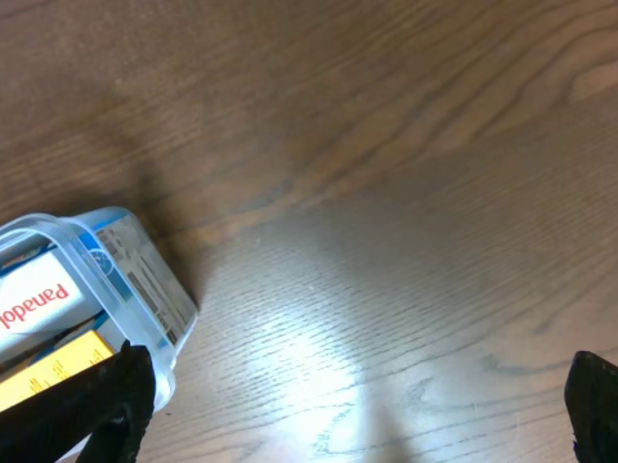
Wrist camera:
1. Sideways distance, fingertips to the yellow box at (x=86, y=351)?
Left by 0.16 metres.
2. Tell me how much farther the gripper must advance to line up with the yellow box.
Approx. 0.12 metres.
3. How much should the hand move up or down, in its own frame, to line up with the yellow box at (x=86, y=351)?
Down by 0.10 metres.
